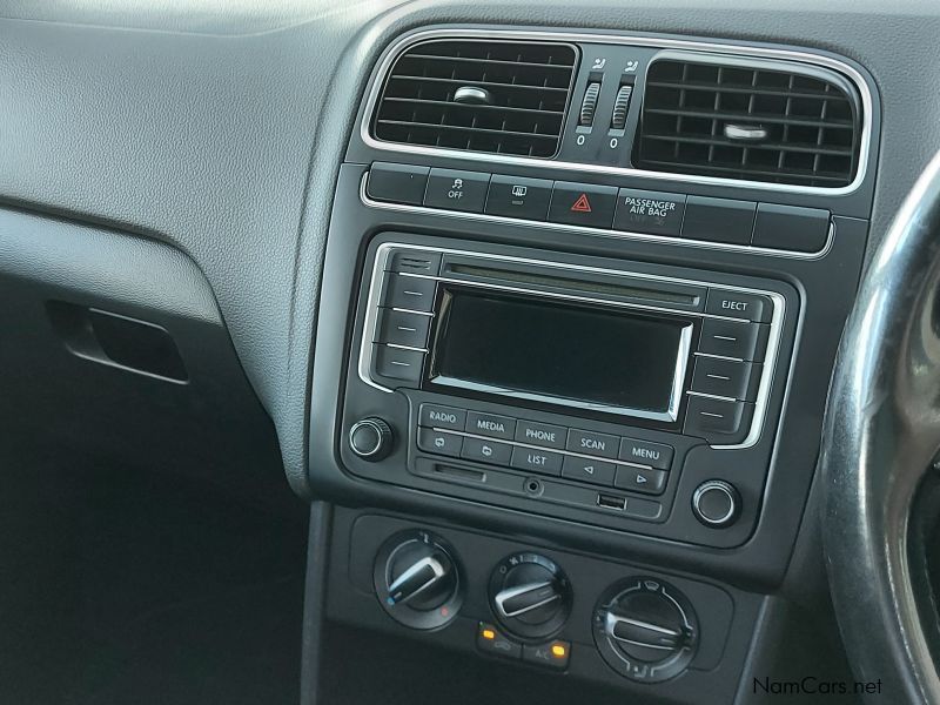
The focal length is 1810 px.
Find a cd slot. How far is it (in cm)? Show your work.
Location: (577, 282)
Edges: (443, 266), (704, 299)
Apparent size = √((704 - 443)² + (299 - 266)²) = 263 px
Physical size ≈ 12.6 cm
Depth = focal length × physical size / apparent size = 1810 × 12.6 / 263 = 86.7 cm
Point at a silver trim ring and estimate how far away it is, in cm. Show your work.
Location: (631, 41)
Edges: (370, 84), (871, 119)
Apparent size = √((871 - 370)² + (119 - 84)²) = 502 px
Physical size ≈ 24.1 cm
Depth = focal length × physical size / apparent size = 1810 × 24.1 / 502 = 86.9 cm
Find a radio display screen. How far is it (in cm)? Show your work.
Location: (561, 353)
Edges: (436, 336), (685, 367)
Apparent size = √((685 - 436)² + (367 - 336)²) = 251 px
Physical size ≈ 12.1 cm
Depth = focal length × physical size / apparent size = 1810 × 12.1 / 251 = 87.3 cm
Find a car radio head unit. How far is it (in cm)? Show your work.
Location: (563, 378)
Edges: (351, 361), (778, 396)
Apparent size = √((778 - 351)² + (396 - 361)²) = 428 px
Physical size ≈ 20.7 cm
Depth = focal length × physical size / apparent size = 1810 × 20.7 / 428 = 87.5 cm
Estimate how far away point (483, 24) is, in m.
0.905
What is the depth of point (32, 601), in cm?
119.6
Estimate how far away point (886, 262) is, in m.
0.663
